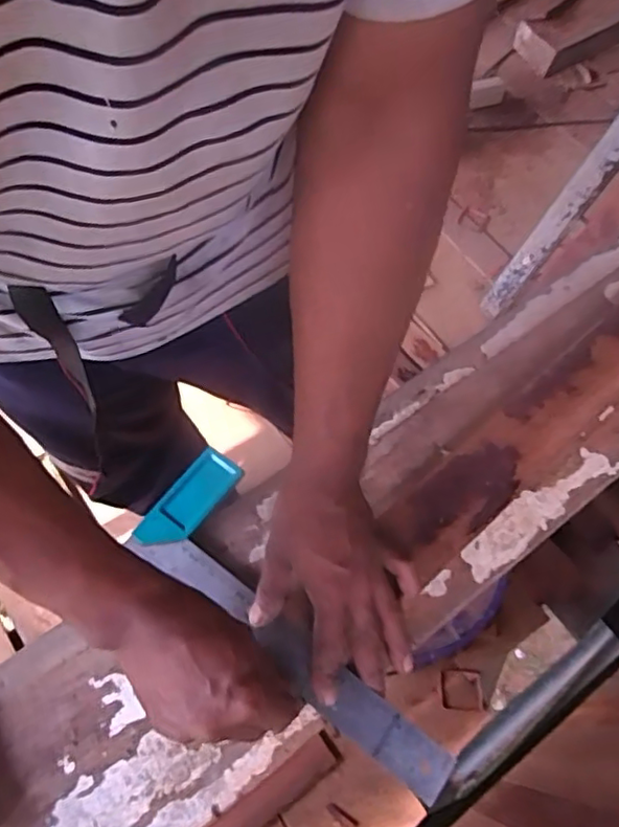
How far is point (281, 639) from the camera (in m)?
0.493
